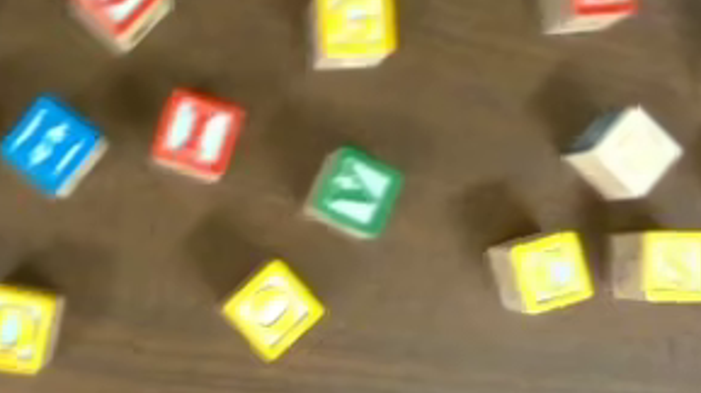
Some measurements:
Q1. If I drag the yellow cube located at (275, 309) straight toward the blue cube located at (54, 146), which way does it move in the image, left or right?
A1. left

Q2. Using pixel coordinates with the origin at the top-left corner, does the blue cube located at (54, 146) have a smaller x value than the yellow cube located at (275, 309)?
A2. yes

